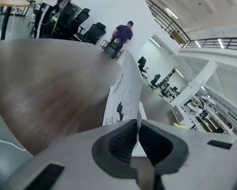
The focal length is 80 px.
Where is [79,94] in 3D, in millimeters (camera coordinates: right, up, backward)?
(-120, 1, -242)

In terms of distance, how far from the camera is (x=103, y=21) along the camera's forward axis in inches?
76.79

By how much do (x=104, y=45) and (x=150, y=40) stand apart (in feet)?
11.849

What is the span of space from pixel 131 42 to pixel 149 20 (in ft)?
3.391

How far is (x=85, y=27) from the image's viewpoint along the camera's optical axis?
81.49 inches

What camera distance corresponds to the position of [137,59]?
475.0 centimetres

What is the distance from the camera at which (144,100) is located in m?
0.508

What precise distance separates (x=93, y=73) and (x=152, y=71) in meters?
5.516

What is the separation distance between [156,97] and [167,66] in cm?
544.8

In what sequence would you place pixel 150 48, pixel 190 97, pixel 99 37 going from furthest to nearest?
pixel 150 48 > pixel 99 37 > pixel 190 97

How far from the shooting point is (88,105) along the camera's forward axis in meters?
0.234

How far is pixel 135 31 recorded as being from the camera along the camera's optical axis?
2.029 m

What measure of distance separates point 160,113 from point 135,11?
3.082 meters

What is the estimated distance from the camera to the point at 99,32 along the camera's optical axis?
6.613 feet

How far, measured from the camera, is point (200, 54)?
1680mm

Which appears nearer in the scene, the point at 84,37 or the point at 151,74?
the point at 84,37

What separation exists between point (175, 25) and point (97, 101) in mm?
5515

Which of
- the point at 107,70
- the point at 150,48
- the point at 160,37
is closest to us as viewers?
the point at 107,70

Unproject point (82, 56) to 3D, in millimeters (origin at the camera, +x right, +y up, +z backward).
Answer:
(-218, 216, -414)

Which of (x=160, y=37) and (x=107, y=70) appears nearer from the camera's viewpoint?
(x=107, y=70)

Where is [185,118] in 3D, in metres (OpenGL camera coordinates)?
(0.534, -0.223, -0.501)

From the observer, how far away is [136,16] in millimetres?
1736

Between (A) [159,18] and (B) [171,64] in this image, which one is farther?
(B) [171,64]
